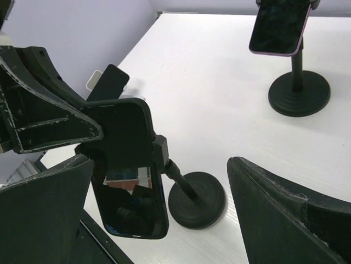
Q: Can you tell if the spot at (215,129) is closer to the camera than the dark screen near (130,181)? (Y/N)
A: N.
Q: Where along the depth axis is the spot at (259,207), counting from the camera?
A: Around 10.5 centimeters.
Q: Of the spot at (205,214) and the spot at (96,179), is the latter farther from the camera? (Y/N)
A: N.
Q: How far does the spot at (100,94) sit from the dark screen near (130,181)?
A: Around 45.5 centimeters.
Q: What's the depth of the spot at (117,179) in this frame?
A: Around 23.4 centimeters.
